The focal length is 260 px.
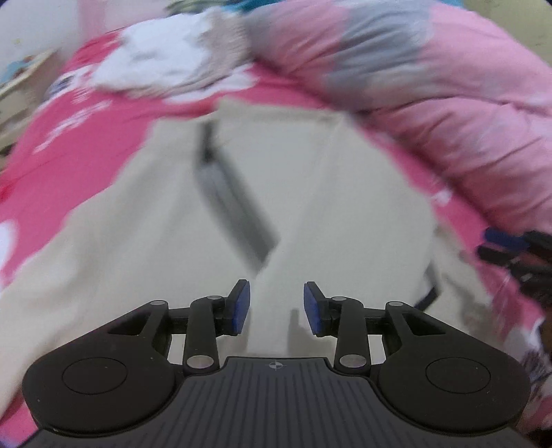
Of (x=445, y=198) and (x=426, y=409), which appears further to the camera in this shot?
(x=445, y=198)

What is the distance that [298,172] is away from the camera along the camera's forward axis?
0.328 meters

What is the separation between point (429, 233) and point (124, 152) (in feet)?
1.464

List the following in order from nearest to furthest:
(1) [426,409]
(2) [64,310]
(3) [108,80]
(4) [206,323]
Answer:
(1) [426,409] → (4) [206,323] → (2) [64,310] → (3) [108,80]

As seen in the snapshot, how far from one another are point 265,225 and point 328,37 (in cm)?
35.0

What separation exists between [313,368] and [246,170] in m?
0.294

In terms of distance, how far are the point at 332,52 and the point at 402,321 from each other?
17.67 inches

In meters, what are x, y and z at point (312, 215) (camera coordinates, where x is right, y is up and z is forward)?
(0.039, 0.013, 0.289)

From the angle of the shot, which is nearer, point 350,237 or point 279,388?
point 279,388

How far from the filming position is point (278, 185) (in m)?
0.316

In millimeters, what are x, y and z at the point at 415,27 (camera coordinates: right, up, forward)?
(210, 306, 264)

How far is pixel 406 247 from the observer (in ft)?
0.887

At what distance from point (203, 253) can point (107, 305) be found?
0.382 ft

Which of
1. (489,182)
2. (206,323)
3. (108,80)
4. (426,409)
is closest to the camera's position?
(426,409)

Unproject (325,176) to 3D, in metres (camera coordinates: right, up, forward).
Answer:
(0.060, 0.064, 0.319)

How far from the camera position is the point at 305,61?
0.431 m

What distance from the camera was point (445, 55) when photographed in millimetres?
262

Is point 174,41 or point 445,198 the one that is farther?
point 174,41

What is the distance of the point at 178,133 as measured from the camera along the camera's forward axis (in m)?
0.332

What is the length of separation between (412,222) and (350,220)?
0.083 m

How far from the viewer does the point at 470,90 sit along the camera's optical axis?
27.2 cm

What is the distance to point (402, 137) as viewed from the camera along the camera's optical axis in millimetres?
418

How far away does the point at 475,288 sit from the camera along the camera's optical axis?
251 millimetres
